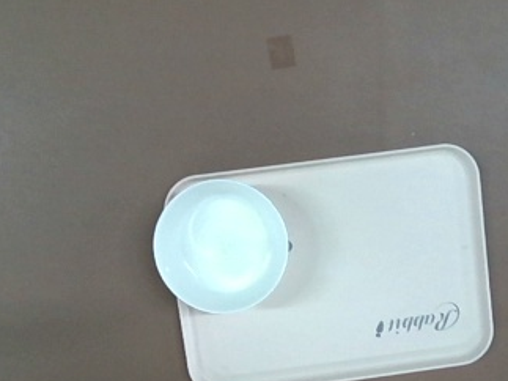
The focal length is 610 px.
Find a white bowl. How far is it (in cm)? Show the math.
Location: (219, 243)
Endpoints: (153, 246), (288, 246)
Size in pixels = 288 - 153 = 135 px
Real size ≈ 12.0 cm
Distance = focal length · real size / size in pixels = 610 · 12.0 / 135 = 54.2 cm
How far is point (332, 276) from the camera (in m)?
0.602
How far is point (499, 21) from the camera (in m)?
0.581
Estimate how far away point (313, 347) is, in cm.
60.9
